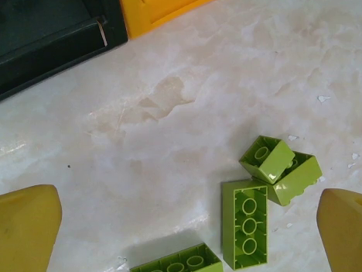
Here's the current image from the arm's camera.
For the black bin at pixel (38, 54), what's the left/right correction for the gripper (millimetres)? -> left by 88 millimetres
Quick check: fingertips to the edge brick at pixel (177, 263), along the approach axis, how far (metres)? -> 0.080 metres
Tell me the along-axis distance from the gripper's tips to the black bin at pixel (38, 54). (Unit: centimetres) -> 9.7 centimetres
